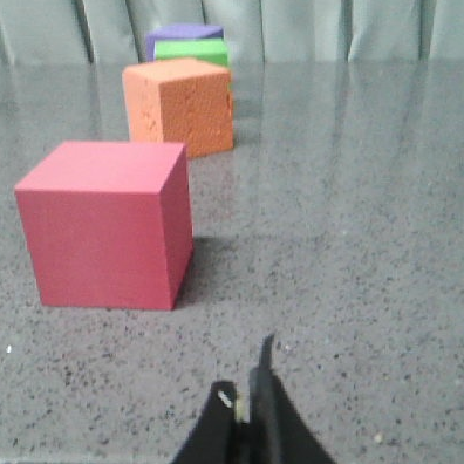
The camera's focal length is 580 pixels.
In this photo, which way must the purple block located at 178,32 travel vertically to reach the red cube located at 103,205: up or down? down
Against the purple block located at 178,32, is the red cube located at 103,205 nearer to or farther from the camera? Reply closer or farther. closer
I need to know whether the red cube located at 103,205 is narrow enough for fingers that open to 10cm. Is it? yes
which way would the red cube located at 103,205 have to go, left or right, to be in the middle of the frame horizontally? right
